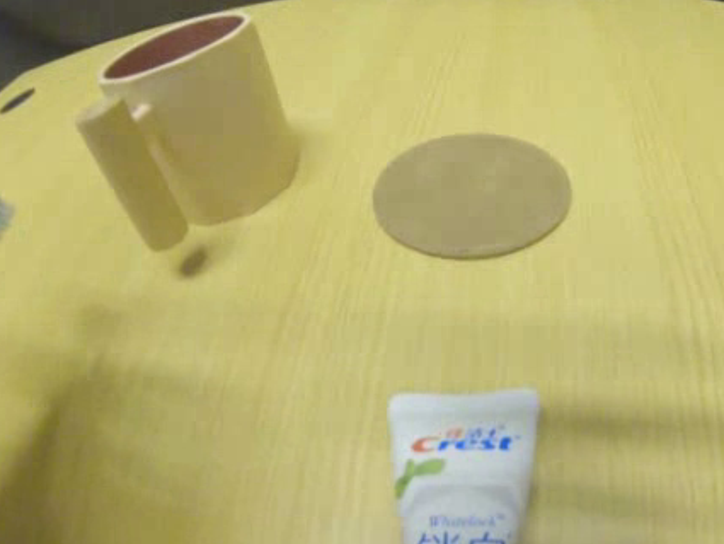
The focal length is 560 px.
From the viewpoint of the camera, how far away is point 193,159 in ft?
0.894

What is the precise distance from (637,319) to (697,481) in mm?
79

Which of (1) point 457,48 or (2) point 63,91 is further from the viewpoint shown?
(2) point 63,91

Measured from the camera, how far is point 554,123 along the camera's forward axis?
12.31 inches

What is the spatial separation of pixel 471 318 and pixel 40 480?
0.214 m

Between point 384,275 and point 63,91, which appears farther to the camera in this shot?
point 63,91

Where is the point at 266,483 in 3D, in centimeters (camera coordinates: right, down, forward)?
(-3.7, 8.5, 19.0)

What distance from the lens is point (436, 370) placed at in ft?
0.682

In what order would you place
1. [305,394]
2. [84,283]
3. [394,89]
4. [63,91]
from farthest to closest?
1. [63,91]
2. [394,89]
3. [84,283]
4. [305,394]

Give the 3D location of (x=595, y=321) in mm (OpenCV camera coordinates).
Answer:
(92, 20, 209)

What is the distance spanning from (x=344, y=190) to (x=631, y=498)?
0.219 m

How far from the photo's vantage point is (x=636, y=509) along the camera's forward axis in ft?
0.500

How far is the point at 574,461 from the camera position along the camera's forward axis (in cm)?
17.0

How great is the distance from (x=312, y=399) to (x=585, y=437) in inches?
4.08

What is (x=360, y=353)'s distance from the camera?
222 millimetres

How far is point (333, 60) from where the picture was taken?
17.07 inches

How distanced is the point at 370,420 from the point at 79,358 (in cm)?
16.2

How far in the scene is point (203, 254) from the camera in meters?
0.289

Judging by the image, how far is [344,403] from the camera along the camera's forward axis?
20.7 centimetres

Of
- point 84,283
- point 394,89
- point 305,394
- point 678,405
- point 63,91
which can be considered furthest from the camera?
point 63,91

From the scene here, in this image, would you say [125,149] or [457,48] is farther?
[457,48]

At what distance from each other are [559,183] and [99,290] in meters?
0.251

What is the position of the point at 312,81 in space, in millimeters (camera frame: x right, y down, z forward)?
(-42, -168, 411)
